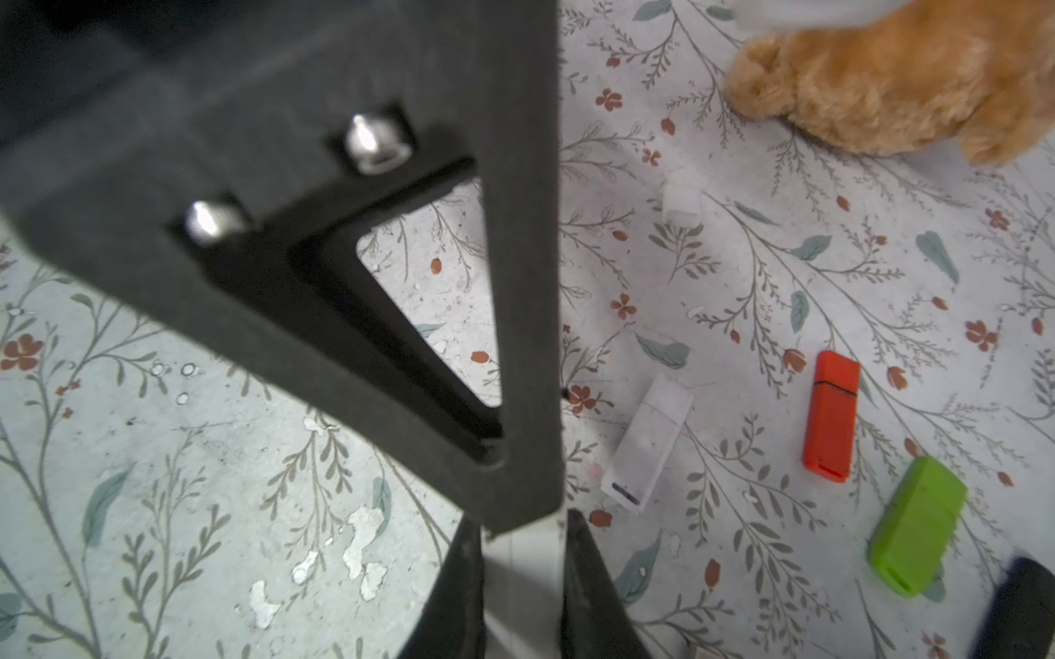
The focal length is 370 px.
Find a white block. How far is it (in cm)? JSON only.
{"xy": [632, 474], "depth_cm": 15.3}
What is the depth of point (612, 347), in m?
0.179
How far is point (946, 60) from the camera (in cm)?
16.0
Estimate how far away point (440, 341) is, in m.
0.173
